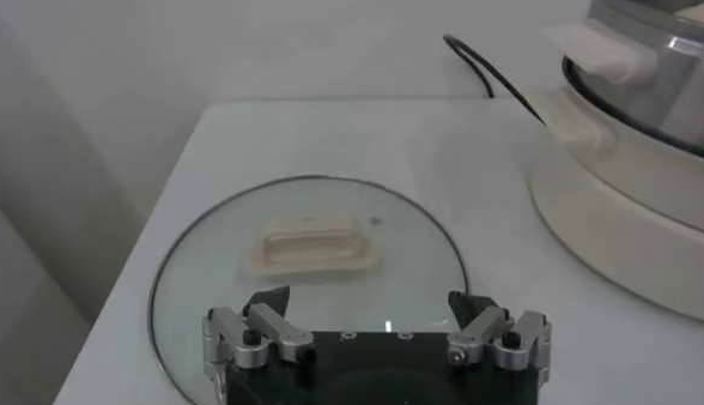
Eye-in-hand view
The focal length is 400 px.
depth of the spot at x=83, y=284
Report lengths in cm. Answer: 73.8
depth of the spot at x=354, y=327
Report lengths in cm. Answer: 30.8
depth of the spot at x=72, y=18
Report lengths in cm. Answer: 48.4
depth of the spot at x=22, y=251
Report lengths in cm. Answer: 58.1
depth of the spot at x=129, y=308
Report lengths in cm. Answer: 31.5
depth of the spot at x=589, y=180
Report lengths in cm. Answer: 33.7
